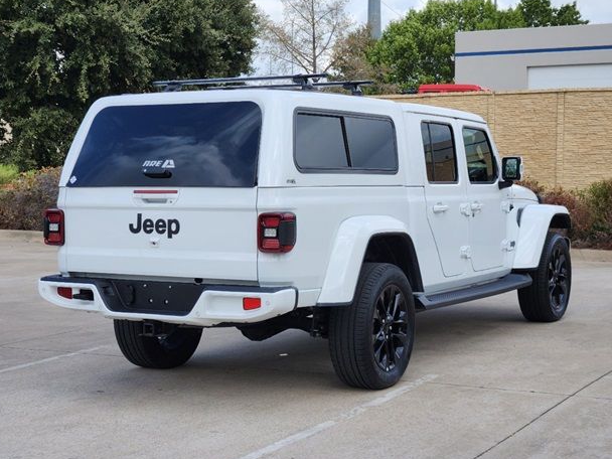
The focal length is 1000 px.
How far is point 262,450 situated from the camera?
18.5 feet

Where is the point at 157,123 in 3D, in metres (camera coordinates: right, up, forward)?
(-1.03, 0.74, 6.98)

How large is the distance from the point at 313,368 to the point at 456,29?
68.1 m

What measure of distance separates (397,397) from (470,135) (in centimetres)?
312

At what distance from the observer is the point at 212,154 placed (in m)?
6.66

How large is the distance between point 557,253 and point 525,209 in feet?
1.94

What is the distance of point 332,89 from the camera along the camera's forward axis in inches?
1679

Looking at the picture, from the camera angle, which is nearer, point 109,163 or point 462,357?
point 109,163

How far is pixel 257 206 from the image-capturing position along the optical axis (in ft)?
20.9

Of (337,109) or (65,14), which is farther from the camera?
(65,14)

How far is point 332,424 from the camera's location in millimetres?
6187

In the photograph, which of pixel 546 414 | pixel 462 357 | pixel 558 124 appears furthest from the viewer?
pixel 558 124

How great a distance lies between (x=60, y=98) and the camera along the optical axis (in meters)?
31.0

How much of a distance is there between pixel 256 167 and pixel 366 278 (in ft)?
3.79

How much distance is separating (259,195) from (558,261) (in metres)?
4.77

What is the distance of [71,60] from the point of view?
29156 mm

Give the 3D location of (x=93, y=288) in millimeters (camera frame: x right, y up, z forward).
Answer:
(-1455, -403, 6859)

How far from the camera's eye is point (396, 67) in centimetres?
7181

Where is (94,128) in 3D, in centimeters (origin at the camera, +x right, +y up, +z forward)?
(-153, 73, 726)

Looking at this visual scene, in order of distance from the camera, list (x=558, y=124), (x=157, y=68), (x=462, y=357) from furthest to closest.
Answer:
(x=157, y=68)
(x=558, y=124)
(x=462, y=357)

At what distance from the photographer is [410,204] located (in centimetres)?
770

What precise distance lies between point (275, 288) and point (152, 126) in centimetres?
153

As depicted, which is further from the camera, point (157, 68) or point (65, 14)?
point (157, 68)
